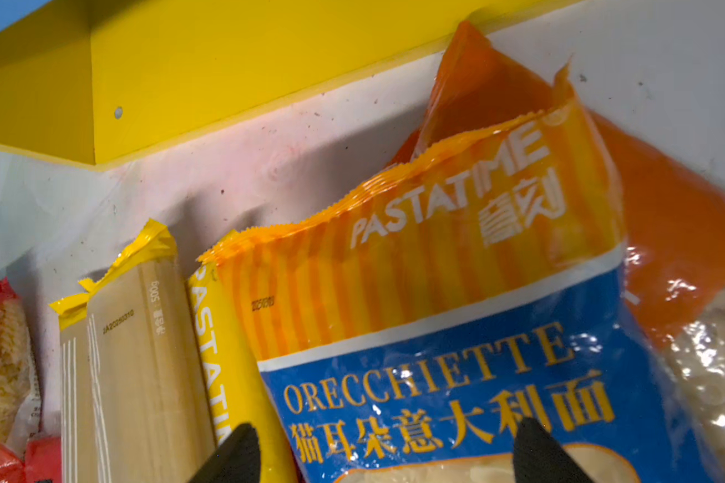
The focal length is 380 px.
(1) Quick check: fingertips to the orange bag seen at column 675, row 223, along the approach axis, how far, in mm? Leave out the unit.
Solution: 69
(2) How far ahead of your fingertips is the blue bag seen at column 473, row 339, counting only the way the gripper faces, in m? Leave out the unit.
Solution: 0.032
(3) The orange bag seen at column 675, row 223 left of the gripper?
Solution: No.
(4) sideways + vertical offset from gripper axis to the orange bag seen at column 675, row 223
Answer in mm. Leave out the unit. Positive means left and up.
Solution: [-117, 22]
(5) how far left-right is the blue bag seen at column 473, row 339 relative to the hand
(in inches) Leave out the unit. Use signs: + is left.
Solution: -1.2
